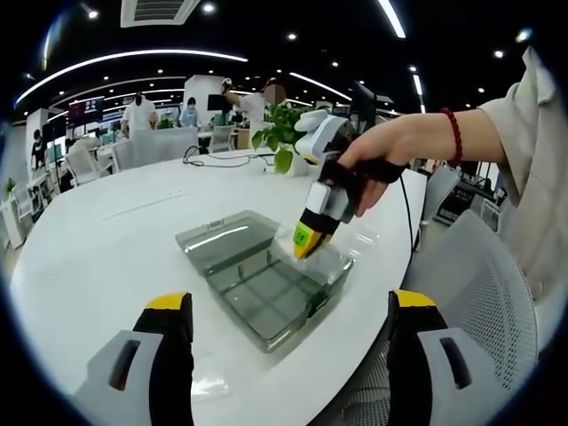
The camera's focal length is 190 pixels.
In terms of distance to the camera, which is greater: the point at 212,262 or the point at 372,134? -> The point at 212,262
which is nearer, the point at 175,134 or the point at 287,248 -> The point at 287,248
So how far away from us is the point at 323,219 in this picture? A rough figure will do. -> Roughly 0.21 meters
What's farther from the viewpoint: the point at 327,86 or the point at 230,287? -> The point at 327,86
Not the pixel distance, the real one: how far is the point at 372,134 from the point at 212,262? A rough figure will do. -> Roughly 0.26 meters
